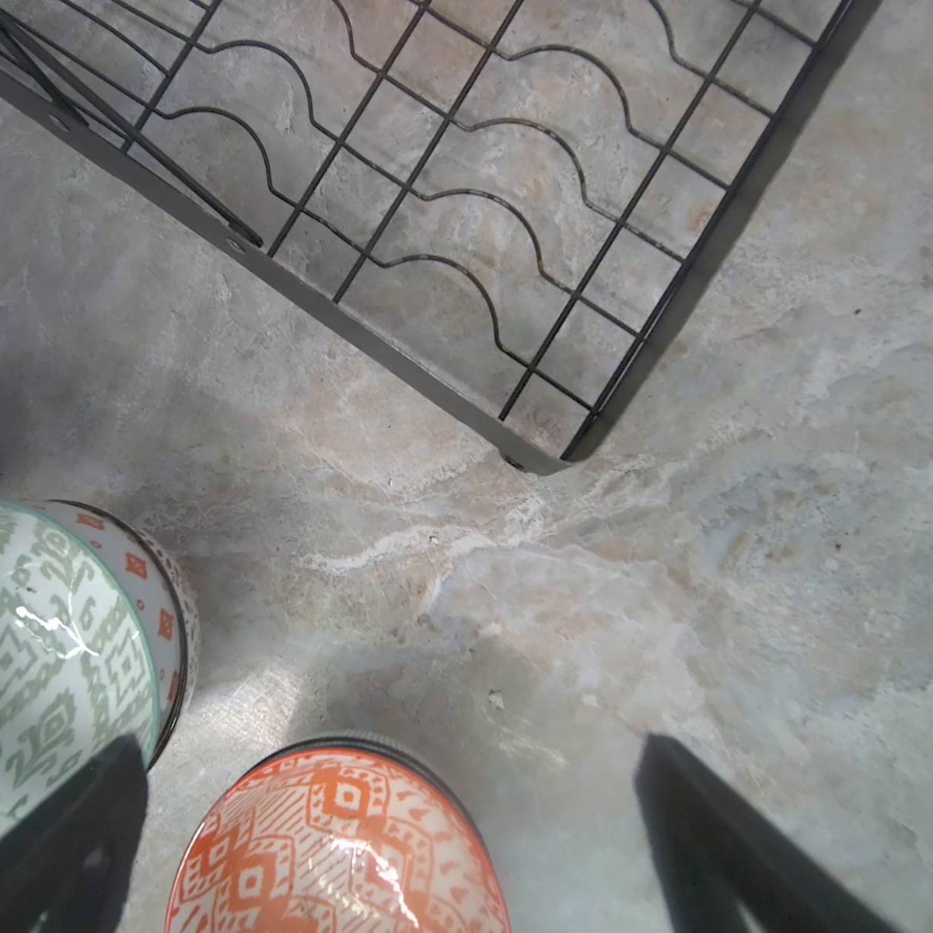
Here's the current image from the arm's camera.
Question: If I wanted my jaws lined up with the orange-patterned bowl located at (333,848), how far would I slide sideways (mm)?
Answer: Left 17 mm

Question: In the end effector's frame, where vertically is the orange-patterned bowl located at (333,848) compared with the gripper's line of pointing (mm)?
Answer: Down 82 mm

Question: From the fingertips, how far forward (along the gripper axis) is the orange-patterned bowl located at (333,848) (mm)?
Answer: About 32 mm

